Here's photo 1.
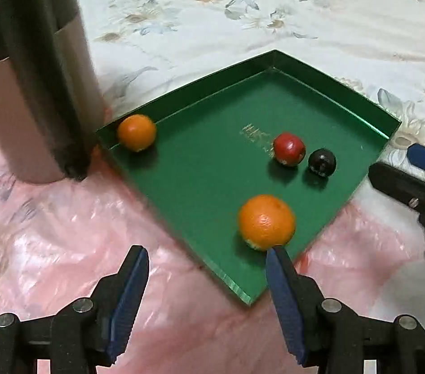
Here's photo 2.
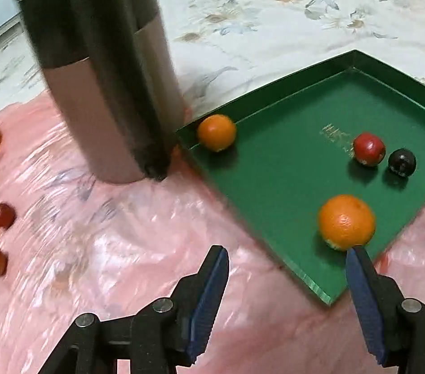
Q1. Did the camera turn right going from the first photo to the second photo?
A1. no

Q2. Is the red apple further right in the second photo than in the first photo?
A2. yes

